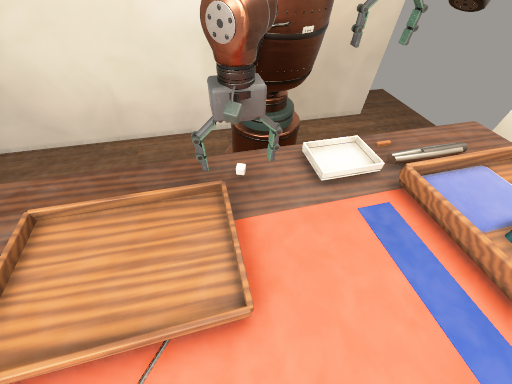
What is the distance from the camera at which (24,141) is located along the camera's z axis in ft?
5.39

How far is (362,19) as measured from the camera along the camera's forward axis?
1.768ft

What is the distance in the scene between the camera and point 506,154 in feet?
1.83

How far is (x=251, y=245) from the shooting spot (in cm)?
41.0

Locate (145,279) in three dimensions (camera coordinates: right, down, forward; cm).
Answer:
(-17.0, 13.5, 34.8)

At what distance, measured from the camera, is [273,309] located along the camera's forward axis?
33.9 cm

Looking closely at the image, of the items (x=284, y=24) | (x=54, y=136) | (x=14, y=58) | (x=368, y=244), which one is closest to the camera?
(x=368, y=244)

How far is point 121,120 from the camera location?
1.71 meters

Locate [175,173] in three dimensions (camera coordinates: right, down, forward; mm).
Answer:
(-192, -44, 538)

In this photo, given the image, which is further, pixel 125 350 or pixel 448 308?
pixel 448 308

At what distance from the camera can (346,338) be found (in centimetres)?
31.6

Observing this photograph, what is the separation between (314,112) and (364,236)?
6.177 ft

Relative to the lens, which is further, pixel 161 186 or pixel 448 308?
pixel 161 186

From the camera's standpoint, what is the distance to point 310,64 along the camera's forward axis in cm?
91.9

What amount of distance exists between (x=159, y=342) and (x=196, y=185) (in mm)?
264

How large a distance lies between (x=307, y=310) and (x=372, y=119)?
89.80 inches

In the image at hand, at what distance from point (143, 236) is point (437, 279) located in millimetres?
506

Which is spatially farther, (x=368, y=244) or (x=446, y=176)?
(x=446, y=176)

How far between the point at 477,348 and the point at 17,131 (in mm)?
2441

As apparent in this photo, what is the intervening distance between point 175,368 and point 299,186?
1.282 ft

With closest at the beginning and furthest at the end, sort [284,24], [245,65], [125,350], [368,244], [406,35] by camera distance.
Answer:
[125,350] < [245,65] < [368,244] < [406,35] < [284,24]

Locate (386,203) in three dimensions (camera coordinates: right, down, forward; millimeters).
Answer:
(281, 25, 486)

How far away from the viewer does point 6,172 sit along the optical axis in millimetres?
1534
